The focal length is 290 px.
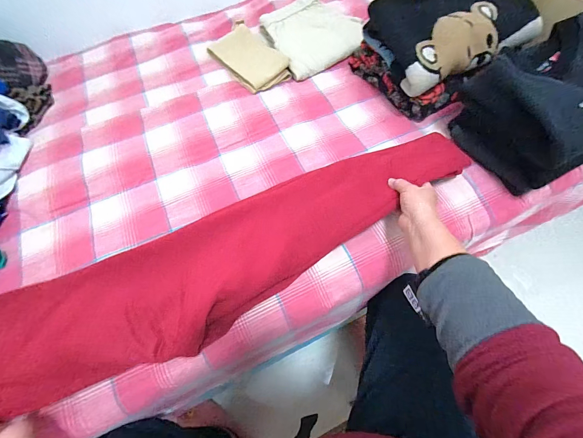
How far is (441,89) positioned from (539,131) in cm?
22.0

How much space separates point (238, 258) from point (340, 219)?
183 millimetres

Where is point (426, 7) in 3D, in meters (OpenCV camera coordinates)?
(0.284, -0.445, 0.607)

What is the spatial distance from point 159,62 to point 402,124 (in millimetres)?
669

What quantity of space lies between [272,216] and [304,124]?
27.9 centimetres

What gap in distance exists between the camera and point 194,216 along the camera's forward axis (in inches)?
22.40

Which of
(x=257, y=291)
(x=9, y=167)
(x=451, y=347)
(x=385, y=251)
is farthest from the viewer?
(x=9, y=167)

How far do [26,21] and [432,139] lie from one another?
1.502 metres

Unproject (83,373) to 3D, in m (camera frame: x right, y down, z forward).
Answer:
(-0.305, 0.225, 0.421)

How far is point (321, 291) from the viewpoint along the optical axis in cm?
49.7

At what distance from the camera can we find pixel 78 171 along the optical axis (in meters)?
0.625

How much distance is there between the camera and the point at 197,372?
1.512ft

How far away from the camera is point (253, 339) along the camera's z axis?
0.482 metres

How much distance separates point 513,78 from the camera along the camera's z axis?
1.577 ft

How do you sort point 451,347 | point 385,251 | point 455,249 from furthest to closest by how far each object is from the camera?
1. point 385,251
2. point 455,249
3. point 451,347

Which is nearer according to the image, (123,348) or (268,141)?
(123,348)

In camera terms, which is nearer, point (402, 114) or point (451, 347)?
point (451, 347)

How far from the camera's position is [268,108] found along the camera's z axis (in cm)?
68.6

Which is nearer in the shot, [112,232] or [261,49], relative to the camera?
[112,232]

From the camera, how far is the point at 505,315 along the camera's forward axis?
300mm

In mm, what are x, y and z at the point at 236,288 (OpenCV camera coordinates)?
(-81, 102, 424)

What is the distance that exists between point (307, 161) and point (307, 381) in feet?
2.375

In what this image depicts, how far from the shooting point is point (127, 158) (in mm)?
635
